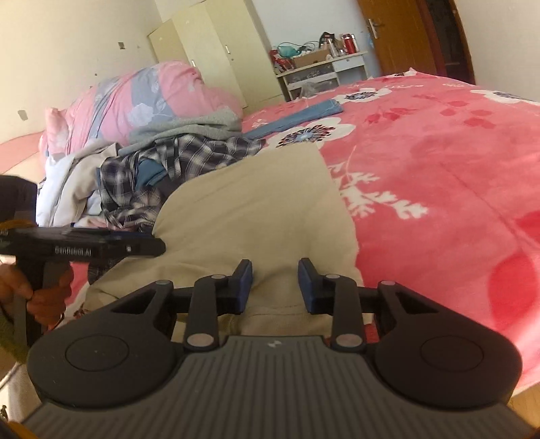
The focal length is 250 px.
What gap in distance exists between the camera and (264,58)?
2.022 m

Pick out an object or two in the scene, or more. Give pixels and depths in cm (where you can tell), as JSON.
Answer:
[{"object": "pink flowered bedspread", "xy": [438, 168], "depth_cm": 24.6}, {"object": "pink quilt", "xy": [145, 91], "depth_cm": 92.1}, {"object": "beige garment", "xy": [256, 209]}]

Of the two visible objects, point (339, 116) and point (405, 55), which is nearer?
point (339, 116)

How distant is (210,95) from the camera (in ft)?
3.400

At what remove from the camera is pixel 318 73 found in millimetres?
2050

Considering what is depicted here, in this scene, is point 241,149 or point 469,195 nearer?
point 469,195

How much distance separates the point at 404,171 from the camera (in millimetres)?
270

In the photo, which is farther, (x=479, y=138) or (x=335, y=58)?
(x=335, y=58)

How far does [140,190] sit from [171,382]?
0.507 metres

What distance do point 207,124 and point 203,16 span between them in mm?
2063

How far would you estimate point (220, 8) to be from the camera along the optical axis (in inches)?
69.82

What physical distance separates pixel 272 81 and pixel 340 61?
2.157ft

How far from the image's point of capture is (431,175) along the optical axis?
0.789ft

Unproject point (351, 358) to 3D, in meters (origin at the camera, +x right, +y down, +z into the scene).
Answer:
(0.018, 0.036, 0.050)

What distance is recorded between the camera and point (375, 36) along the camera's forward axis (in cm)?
173.9

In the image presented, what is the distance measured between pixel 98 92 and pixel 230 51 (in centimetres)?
149.0

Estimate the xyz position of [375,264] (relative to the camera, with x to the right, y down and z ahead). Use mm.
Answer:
(72, 40, 167)

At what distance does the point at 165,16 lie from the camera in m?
2.174
